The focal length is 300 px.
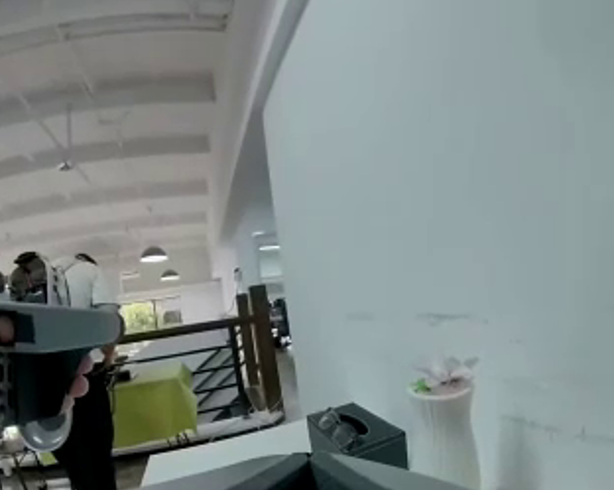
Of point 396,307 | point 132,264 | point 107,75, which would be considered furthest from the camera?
point 132,264

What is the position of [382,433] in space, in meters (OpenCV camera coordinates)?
(0.130, 0.314, 0.423)

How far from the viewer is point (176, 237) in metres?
5.444

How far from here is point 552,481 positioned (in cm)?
24.7

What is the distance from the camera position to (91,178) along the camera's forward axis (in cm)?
431.5

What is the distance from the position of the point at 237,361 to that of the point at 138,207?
163.56 inches

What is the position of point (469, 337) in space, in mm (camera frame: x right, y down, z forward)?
(267, 143, 430)

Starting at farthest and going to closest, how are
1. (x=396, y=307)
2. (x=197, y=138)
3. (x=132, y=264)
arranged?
(x=132, y=264), (x=197, y=138), (x=396, y=307)

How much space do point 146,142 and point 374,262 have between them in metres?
4.519

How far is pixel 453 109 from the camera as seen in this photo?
17.90 inches

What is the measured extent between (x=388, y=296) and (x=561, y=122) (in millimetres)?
460

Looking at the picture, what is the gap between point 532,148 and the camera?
333 millimetres

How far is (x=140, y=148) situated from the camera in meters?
4.080

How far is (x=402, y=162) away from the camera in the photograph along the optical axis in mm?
585

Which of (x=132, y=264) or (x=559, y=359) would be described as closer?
(x=559, y=359)

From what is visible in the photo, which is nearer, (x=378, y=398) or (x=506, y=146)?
(x=506, y=146)

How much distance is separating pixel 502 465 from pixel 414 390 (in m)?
0.263

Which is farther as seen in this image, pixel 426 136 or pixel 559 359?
pixel 426 136

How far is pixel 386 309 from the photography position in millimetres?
651

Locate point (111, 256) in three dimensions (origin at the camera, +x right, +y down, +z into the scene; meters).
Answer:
(-3.703, 0.100, 5.082)

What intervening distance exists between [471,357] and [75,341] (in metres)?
0.514

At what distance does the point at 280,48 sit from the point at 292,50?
0.090 m

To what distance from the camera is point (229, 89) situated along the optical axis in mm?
2510
